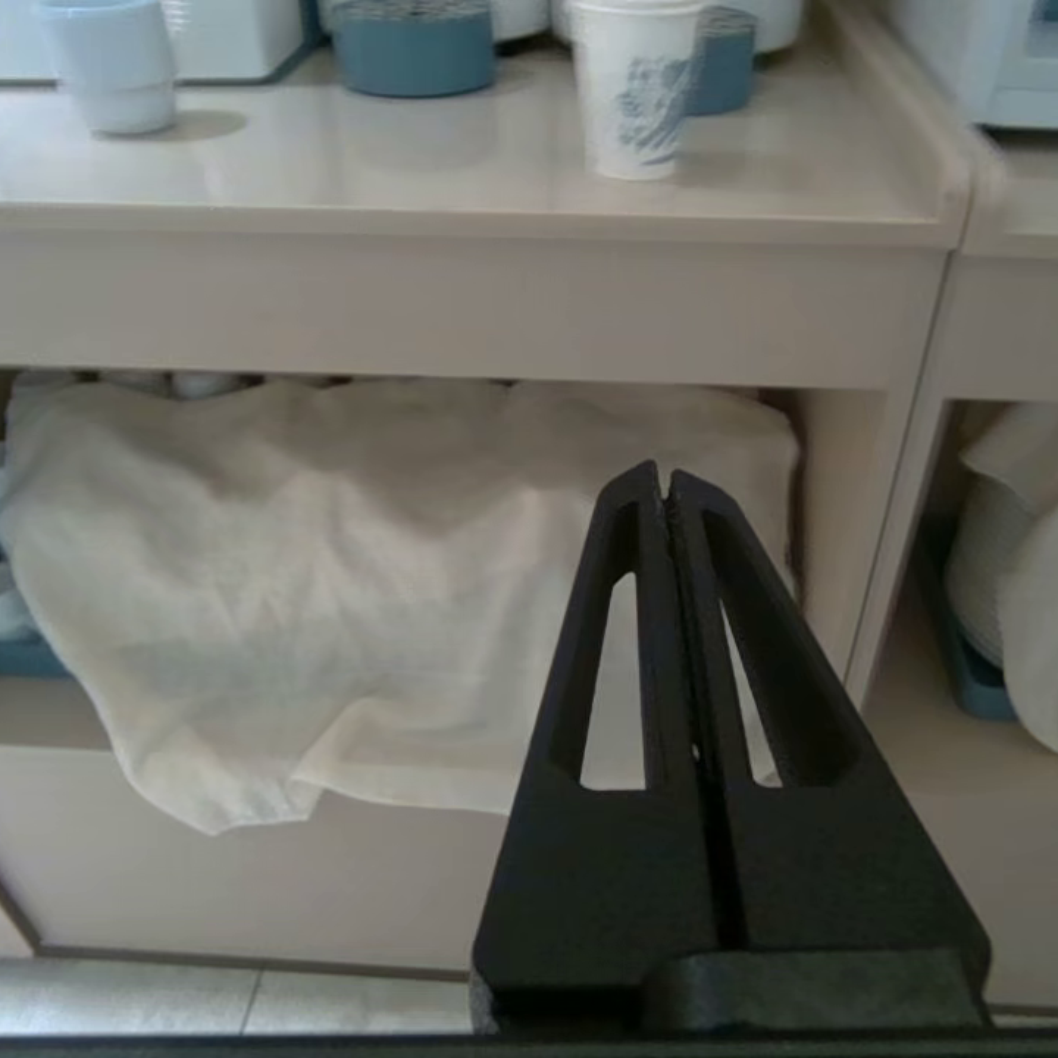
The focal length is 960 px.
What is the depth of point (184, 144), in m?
0.607
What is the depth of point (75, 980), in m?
1.072
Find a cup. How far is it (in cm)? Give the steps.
Pixel: (132, 78)
Edges: (55, 67), (175, 67)
Span in pixels = 175 − 55 = 120 px
Real span ≈ 7.0 cm
Depth = focal length × real span / span in pixels = 960 × 7.0 / 120 = 56.0 cm
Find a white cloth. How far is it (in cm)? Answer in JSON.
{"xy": [296, 545], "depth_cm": 80.6}
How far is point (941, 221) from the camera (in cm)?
49.7
